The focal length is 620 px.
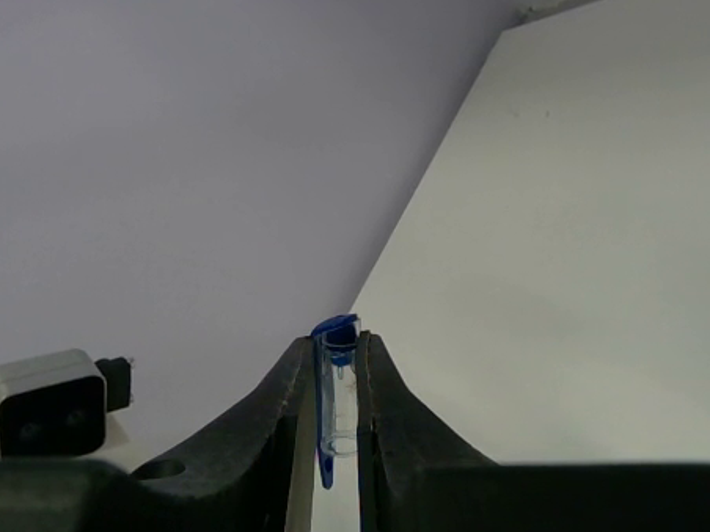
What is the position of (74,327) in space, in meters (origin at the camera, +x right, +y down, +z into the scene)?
(-0.299, 0.065, 0.662)

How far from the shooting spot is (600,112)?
1.755 ft

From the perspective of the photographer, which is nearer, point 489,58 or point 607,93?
point 607,93

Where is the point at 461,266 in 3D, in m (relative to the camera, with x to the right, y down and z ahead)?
(0.102, 0.000, 0.600)

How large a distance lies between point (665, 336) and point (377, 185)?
1.455ft

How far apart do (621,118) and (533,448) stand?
0.28m

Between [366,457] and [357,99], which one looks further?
[357,99]

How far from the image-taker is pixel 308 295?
750mm

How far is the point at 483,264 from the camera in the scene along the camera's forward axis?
1.871 feet

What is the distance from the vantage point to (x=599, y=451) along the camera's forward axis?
1.215 ft

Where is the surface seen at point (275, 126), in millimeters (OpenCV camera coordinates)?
(-90, -159, 707)

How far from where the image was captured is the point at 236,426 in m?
0.09

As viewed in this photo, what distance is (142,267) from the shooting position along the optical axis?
2.224ft

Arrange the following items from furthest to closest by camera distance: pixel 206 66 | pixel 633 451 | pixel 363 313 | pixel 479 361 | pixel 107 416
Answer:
pixel 363 313 > pixel 206 66 > pixel 479 361 > pixel 633 451 > pixel 107 416

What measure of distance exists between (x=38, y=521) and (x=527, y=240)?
1.733 ft

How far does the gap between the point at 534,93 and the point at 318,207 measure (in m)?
0.27

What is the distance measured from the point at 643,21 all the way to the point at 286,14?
0.37 metres

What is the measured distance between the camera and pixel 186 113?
0.67 m

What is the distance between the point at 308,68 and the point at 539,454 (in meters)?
0.49

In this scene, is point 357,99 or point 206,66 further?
point 357,99

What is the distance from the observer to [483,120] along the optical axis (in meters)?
0.71

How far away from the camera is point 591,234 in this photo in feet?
1.54

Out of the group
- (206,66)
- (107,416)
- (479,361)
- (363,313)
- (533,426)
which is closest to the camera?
(107,416)
